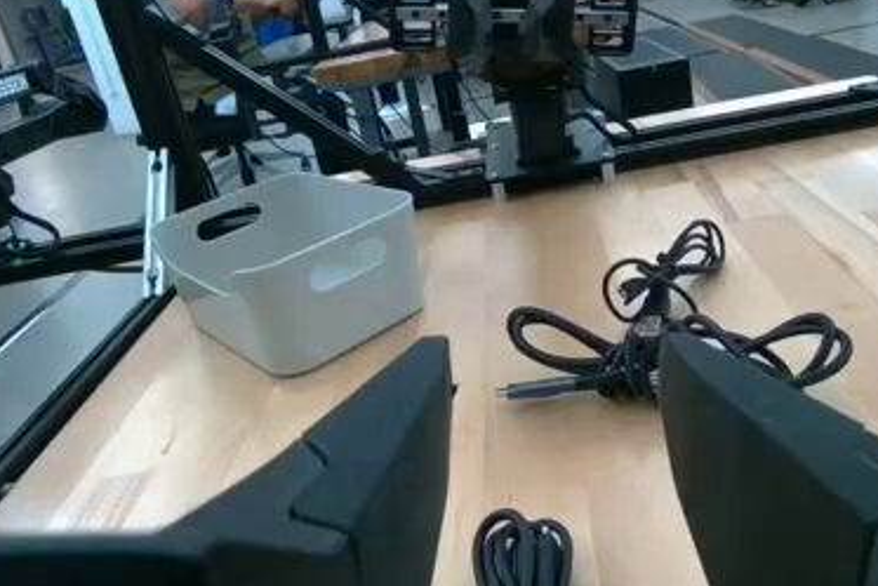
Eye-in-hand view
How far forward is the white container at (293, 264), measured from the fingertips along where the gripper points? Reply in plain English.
The approach-axis offset between the TCP and the white container at (293, 264) is 33.8cm.
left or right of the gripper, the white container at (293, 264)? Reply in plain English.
From the hand's current position, the white container at (293, 264) is to the left.
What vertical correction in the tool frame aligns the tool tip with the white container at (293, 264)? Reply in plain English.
For the arm to point straight at the white container at (293, 264), its up/down shift in gripper coordinates is 12.3cm down.
